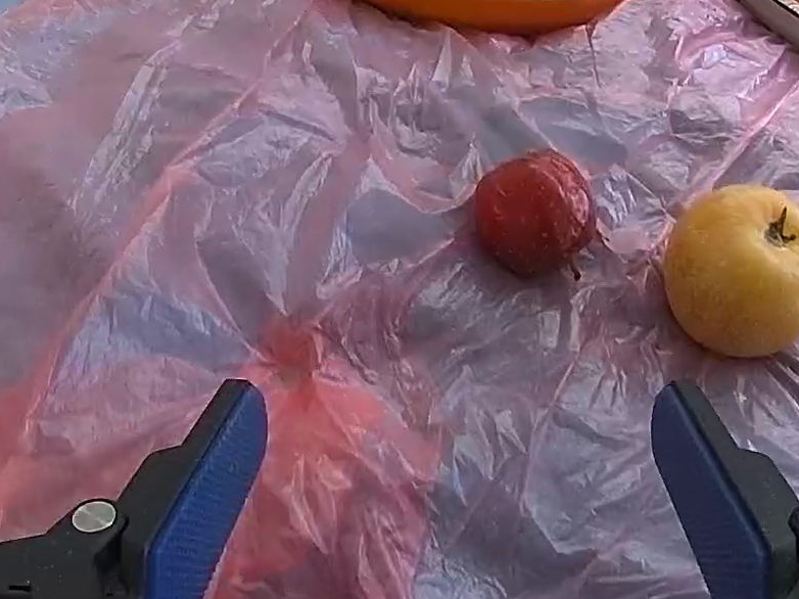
Q: If you kept only the pixel columns with index below width / 2, would the yellow apple at 743,271 still be visible?
A: No
Q: If the arm on the image's left takes whichever of the two is further left, which does it take, the yellow apple at 743,271 or the red apple at 535,212?
A: The red apple
